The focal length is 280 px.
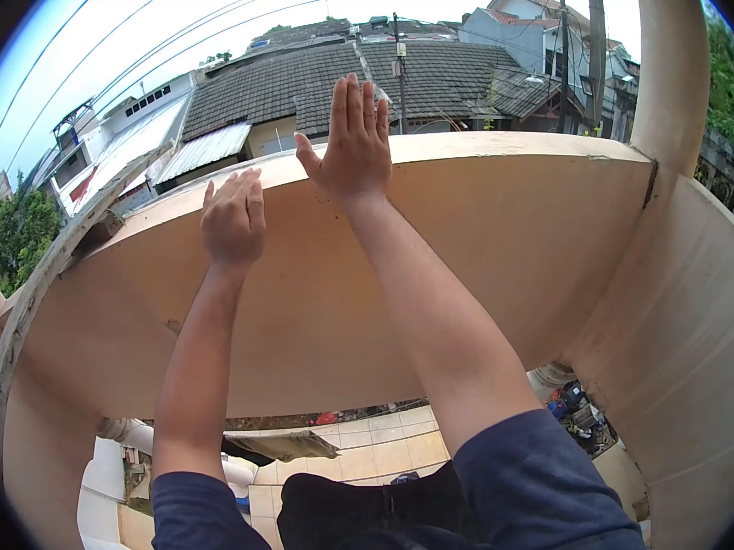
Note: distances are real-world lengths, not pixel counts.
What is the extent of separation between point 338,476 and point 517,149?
3.704m

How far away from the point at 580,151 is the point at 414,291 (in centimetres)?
46.5

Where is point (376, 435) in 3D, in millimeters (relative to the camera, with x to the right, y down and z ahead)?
(110, 2025, 3132)

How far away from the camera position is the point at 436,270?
0.264 m

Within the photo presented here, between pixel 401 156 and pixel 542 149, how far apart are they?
0.265 m

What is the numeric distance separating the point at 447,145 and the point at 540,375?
132.6 cm

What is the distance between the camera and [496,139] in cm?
43.6

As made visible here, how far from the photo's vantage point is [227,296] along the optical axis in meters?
0.322

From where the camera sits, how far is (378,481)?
2.362m

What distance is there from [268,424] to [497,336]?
417.5 centimetres

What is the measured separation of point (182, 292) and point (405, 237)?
48.2 cm

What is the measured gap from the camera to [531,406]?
184 millimetres

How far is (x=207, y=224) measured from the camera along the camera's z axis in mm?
333

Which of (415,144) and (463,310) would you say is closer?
(463,310)

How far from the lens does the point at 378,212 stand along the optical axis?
31.2 cm

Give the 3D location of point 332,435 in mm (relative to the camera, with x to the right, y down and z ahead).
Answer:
(-485, 2157, 3322)

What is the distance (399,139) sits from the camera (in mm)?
456

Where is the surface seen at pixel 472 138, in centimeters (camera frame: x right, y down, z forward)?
(18.9, -24.8, 44.1)

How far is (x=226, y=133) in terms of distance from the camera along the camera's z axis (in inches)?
383.40
